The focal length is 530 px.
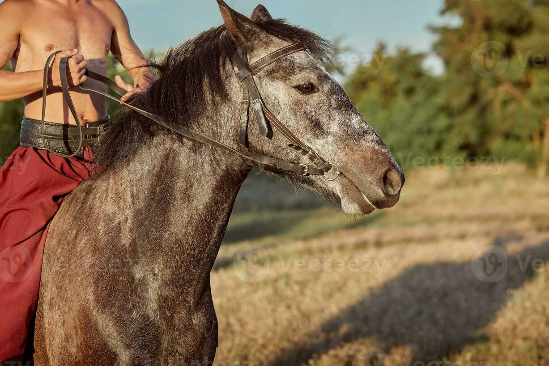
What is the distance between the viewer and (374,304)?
28.7ft

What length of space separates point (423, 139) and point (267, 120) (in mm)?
33202

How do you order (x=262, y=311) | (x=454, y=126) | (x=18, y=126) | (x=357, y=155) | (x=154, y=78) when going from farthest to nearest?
(x=454, y=126) → (x=18, y=126) → (x=262, y=311) → (x=154, y=78) → (x=357, y=155)

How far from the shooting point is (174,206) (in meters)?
2.88

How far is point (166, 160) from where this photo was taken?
291 cm

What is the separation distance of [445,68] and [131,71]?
35913mm

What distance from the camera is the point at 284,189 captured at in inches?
1160

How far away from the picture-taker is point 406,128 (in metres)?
34.7

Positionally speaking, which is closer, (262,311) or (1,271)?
(1,271)

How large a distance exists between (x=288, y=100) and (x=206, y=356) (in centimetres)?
149

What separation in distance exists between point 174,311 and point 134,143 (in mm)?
949

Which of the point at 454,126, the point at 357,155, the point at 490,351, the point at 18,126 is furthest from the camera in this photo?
the point at 454,126

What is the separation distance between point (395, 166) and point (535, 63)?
34033 millimetres

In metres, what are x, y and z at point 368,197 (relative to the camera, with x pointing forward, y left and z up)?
(2.73, -0.48, -0.08)

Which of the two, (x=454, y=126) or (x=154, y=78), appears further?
(x=454, y=126)

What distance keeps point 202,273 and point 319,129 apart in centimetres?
102

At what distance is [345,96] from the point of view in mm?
2879

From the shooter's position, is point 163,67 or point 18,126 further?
point 18,126

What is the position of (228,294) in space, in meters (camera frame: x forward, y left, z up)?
(9.12, 0.78, -1.89)

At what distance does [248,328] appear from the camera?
24.7 feet

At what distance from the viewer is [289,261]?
11.9 meters

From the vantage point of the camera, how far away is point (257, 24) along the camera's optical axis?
2908mm

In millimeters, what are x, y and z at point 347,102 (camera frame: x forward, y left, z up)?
(2844, -392, 429)
